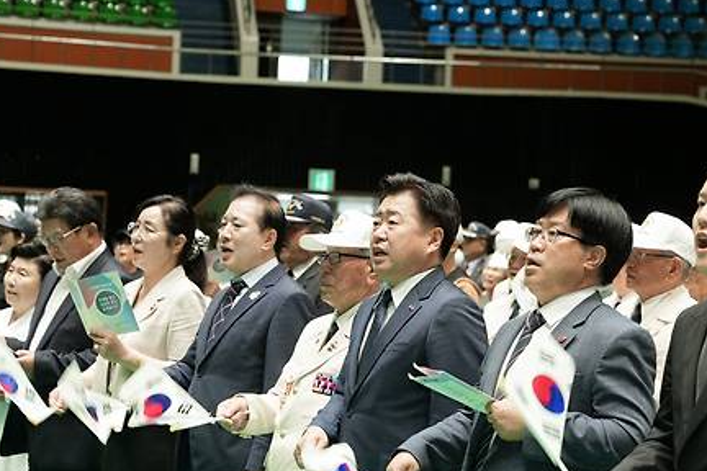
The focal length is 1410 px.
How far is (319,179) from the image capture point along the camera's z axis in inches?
604

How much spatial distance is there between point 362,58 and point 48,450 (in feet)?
35.5

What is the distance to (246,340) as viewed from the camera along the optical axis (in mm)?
4542

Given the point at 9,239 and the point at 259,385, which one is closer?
the point at 259,385

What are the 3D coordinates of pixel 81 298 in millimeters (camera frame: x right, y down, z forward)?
(-807, 187, 4202)

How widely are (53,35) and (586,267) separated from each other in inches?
523

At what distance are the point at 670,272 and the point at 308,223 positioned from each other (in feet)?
5.09

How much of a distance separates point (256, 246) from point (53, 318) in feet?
3.03

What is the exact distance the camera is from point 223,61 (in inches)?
600

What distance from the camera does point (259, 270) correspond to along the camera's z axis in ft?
15.4

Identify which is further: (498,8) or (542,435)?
(498,8)

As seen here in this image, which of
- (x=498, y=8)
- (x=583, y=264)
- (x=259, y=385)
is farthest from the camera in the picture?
(x=498, y=8)

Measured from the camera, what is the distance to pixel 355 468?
3608 millimetres

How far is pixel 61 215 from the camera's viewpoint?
16.8 ft

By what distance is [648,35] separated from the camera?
58.9ft

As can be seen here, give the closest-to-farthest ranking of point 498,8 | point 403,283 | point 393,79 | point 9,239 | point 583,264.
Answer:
point 583,264
point 403,283
point 9,239
point 393,79
point 498,8

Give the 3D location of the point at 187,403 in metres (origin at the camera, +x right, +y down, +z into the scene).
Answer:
(-0.48, 0.49, 4.09)

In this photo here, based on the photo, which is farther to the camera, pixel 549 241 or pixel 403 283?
pixel 403 283

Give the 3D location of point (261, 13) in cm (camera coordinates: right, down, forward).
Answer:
(-126, -302, 1927)

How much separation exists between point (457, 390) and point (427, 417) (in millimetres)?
913

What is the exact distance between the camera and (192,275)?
531 centimetres

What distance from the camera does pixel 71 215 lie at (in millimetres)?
5115

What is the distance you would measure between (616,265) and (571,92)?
1221cm
